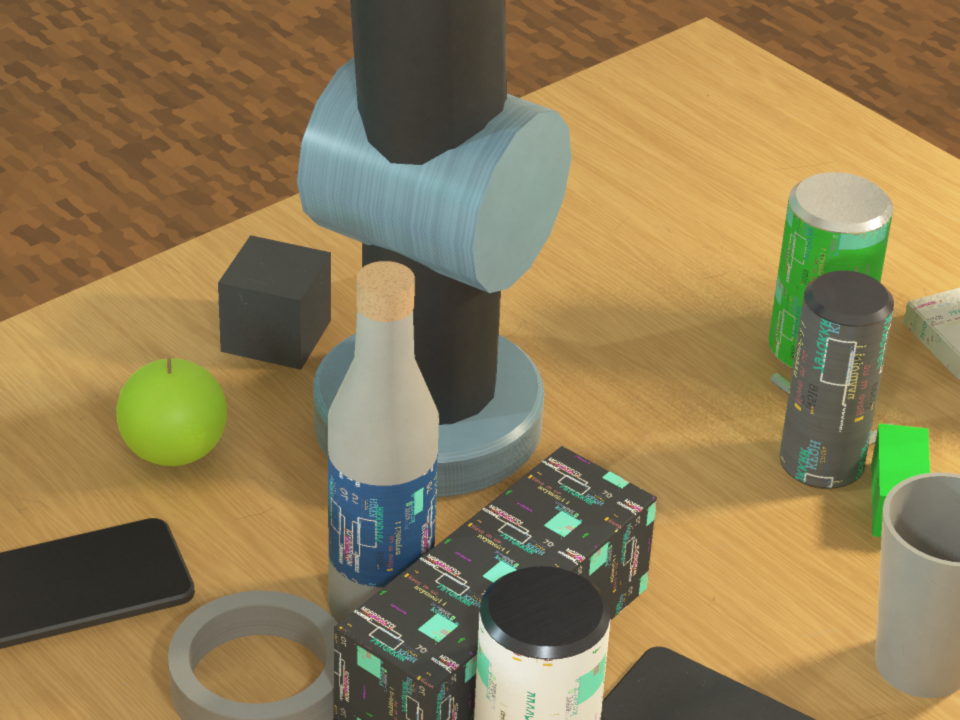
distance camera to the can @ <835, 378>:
1.38 meters.
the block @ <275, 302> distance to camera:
1.49 meters.
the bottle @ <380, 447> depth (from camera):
1.24 meters.
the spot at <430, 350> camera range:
1.38 meters.
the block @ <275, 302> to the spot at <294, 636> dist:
0.26 meters.
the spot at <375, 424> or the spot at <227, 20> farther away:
The spot at <227, 20>.
